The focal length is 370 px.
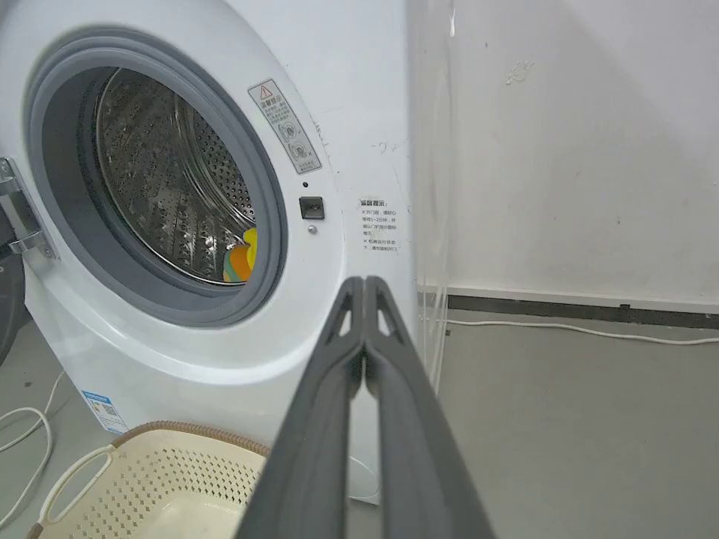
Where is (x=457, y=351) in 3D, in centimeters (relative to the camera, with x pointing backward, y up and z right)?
(-83.3, -18.5, 22.1)

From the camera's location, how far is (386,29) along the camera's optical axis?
0.237m

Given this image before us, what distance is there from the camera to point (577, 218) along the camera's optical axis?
29.93 inches

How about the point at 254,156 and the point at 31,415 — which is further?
the point at 31,415

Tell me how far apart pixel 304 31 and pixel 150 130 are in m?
0.435

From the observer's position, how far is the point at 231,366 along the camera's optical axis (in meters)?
0.492

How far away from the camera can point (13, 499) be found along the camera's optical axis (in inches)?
24.35

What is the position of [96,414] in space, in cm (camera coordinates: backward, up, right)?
(-67.1, -27.3, -49.6)

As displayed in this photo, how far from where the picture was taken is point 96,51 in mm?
322

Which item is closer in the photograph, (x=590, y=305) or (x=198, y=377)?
(x=198, y=377)

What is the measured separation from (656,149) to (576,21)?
0.273m

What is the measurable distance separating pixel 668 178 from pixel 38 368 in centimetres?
151.1

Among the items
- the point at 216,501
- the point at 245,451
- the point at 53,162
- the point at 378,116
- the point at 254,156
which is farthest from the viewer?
the point at 216,501

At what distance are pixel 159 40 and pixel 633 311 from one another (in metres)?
0.970

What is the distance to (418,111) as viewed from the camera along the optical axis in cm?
26.8

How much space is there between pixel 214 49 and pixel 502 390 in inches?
28.52

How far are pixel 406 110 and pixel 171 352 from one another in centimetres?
46.3

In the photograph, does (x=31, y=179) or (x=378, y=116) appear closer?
(x=378, y=116)

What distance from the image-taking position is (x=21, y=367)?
944mm

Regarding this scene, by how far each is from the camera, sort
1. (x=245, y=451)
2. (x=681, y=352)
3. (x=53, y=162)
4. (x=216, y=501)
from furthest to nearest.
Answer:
(x=681, y=352) → (x=216, y=501) → (x=245, y=451) → (x=53, y=162)

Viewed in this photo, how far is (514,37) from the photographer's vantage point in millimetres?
643

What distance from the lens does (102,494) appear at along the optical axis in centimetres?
50.3

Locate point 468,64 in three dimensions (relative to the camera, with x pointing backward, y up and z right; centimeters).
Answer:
(-68.4, 38.7, 20.4)
